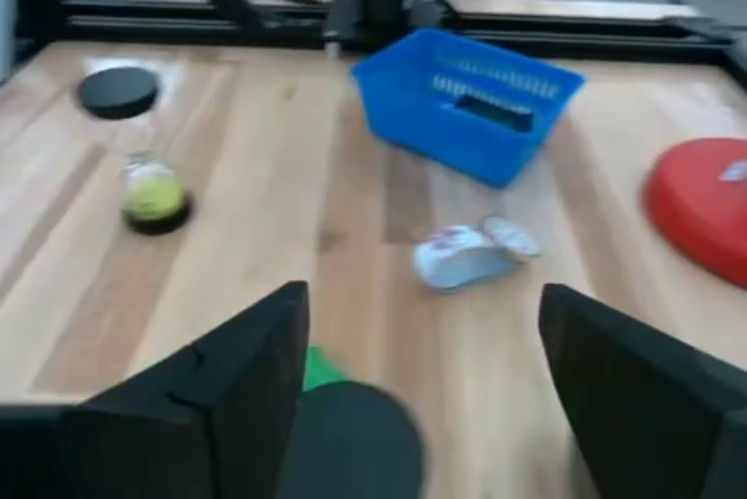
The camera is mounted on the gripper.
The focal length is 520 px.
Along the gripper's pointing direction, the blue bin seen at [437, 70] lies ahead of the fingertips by 16in.
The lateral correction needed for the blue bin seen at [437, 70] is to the right.
